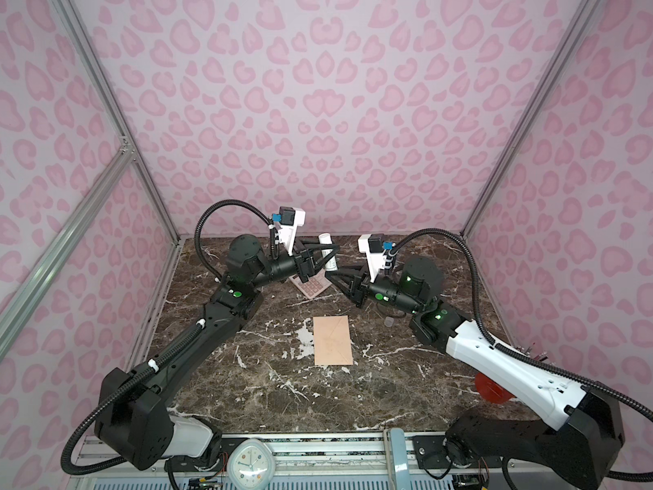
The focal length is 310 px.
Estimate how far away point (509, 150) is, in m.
0.97
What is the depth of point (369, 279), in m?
0.61
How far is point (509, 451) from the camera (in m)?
0.54
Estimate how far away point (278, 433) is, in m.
0.79
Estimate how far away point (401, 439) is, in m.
0.72
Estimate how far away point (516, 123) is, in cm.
93.1
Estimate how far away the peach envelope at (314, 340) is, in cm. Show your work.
Endpoints: (313, 316), (315, 365)
Actual size ≈ 15.7 cm
Apparent size = √((315 − 313)² + (365 − 316)²) = 49 px
Depth = focal length × actual size / apparent size = 310 × 15.7 / 49 = 99.3 cm
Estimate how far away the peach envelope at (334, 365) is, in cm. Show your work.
Endpoints: (315, 365), (353, 365)
Actual size ≈ 11.1 cm
Apparent size = 353 − 315 = 38 px
Depth = focal length × actual size / apparent size = 310 × 11.1 / 38 = 90.6 cm
